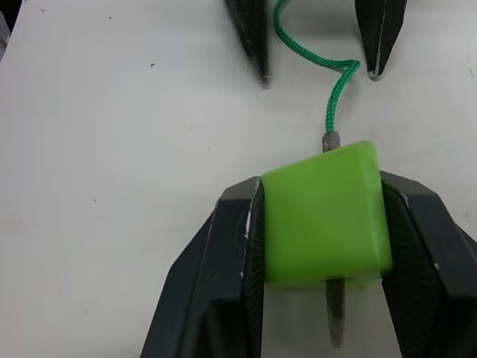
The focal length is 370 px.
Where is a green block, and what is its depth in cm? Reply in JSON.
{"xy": [326, 227], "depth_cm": 7.9}
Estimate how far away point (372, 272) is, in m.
0.07
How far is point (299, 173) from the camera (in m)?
0.09
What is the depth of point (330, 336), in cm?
8.9
